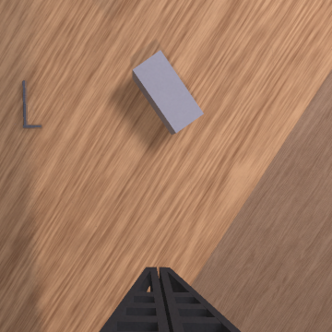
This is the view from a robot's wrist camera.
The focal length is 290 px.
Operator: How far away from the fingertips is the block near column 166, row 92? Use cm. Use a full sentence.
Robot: From the end effector fingertips to the block near column 166, row 92 it is 32.7 cm.
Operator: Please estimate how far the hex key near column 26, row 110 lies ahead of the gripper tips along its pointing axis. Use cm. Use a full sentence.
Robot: The fingertips would draw even with the hex key near column 26, row 110 after a forward move of 34.4 cm.
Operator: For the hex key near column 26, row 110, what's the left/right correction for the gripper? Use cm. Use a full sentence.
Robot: The lateral move that lines the hand up with the hex key near column 26, row 110 is 17.5 cm left.
